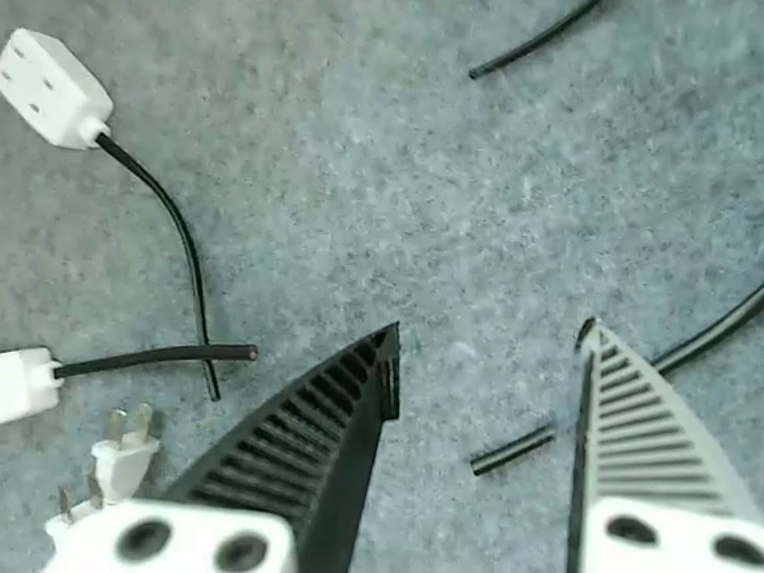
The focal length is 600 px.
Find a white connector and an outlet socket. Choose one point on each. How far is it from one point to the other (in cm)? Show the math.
White connector: at (20, 383), depth ≈ 25.2 cm
Outlet socket: at (49, 85), depth ≈ 24.5 cm
Gap across the image ≈ 12.3 cm
Depth gap = 25.2 − 24.5 = 0.7 cm
Straight-line distance = √(gap across the image² + depth gap²) = √(12.3² + 0.7²) = 12.3 cm
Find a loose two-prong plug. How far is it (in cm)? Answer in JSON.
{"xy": [115, 465], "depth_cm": 22.8}
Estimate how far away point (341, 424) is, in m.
0.10
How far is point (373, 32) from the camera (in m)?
0.21
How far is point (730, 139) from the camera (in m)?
0.17
